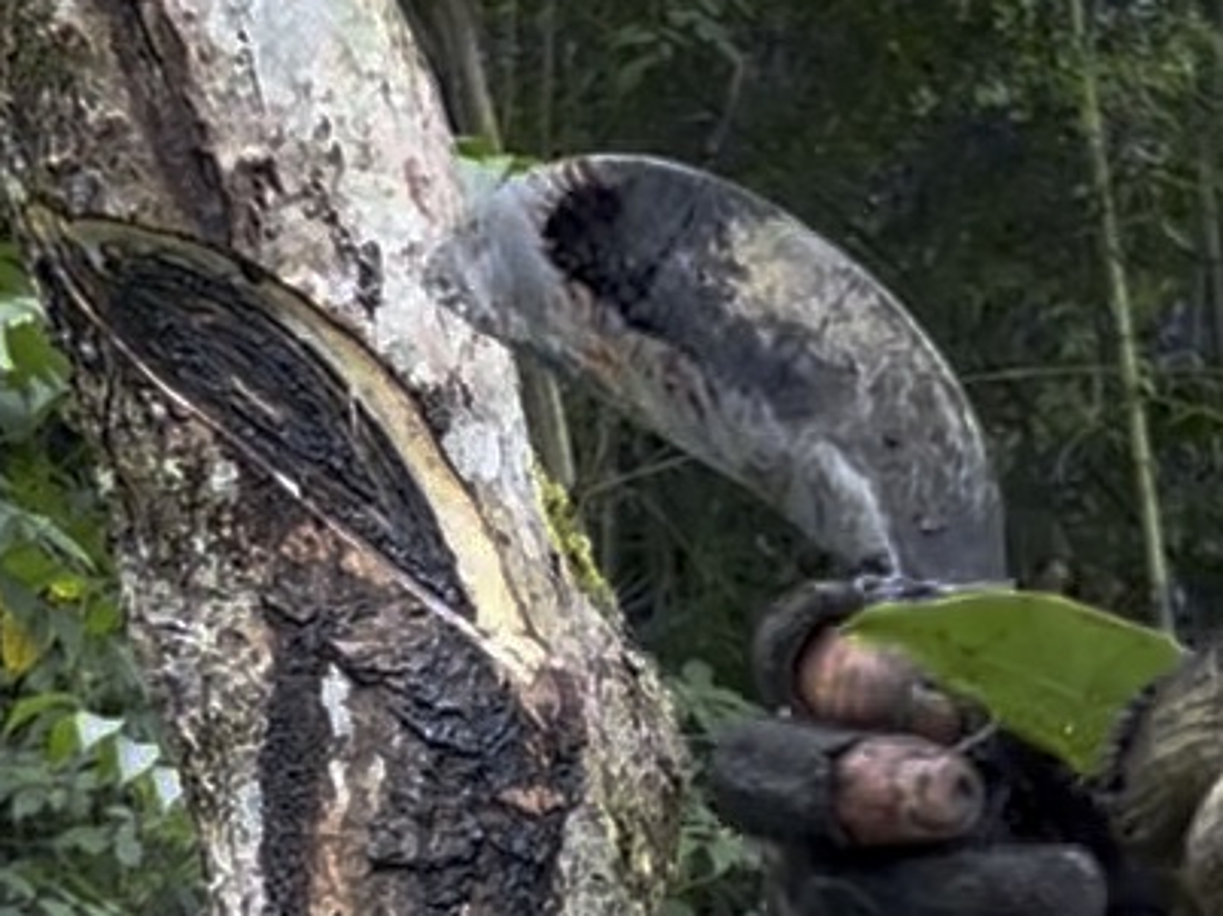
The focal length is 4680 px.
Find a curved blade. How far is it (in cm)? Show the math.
Location: (743, 351)
Opposite edges: (494, 187), (1002, 527)
Span in pixels = sqrt((1002 - 494)^2 + (527 - 187)^2) = 611 px
Physical span ≈ 12.2 cm
Depth = focal length * physical span / span in pixels = 4680 * 12.2 / 611 = 93.4 cm
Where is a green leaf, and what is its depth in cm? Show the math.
Location: (1029, 664)
Opposite edges: (856, 613), (1142, 692)
Span in pixels = sqrt((1142 - 856)^2 + (692 - 613)^2) = 297 px
Physical span ≈ 5.7 cm
Depth = focal length * physical span / span in pixels = 4680 * 5.7 / 297 = 89.8 cm
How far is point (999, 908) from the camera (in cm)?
95.9
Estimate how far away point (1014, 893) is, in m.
0.957
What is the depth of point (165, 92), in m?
1.008
